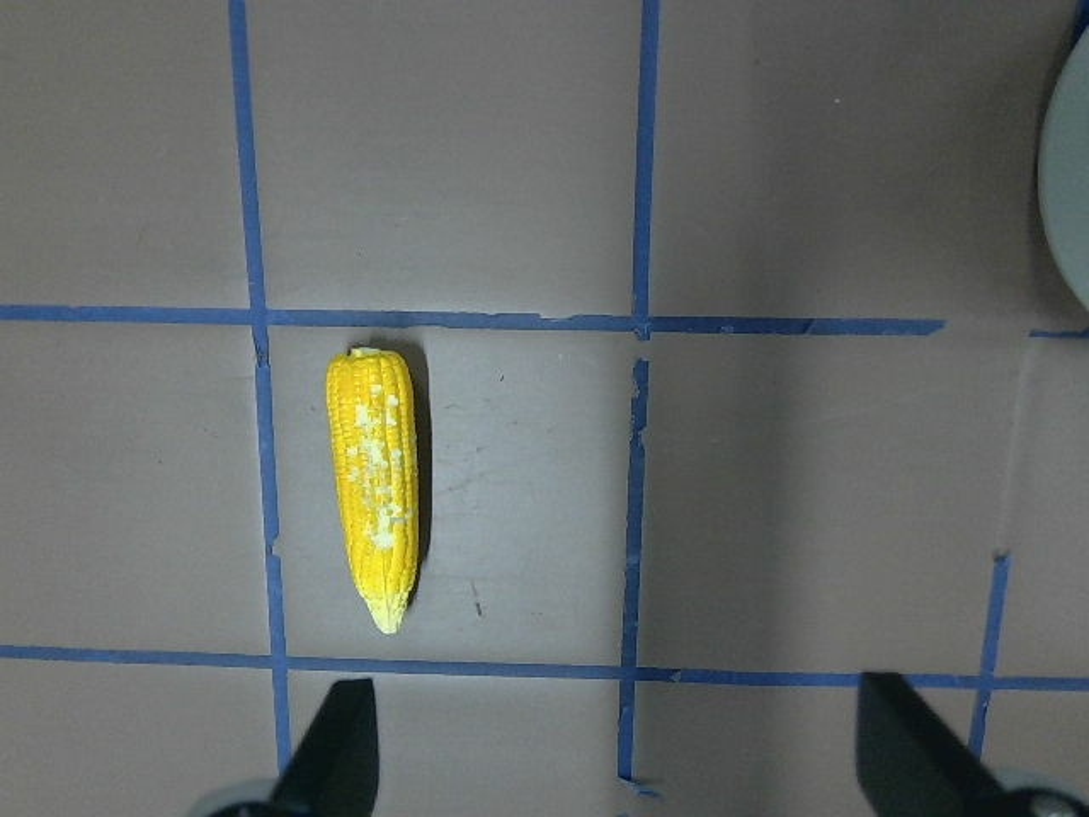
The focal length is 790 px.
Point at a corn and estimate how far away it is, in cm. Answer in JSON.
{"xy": [368, 387], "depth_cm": 45.2}
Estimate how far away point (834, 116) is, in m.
0.456
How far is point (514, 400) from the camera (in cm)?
49.8
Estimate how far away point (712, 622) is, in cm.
52.6
